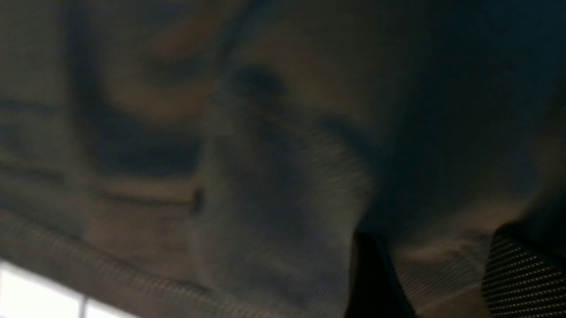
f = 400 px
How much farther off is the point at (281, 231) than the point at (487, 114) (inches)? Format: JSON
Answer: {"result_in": 0.9}
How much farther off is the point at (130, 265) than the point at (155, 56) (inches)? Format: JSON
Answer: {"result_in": 1.2}
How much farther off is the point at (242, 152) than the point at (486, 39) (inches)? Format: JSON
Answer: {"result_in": 0.9}
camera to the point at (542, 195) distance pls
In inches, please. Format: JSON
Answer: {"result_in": 4.3}
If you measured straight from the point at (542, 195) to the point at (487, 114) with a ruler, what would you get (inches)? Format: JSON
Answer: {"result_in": 1.1}
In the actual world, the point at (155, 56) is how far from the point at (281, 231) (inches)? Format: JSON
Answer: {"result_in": 2.6}
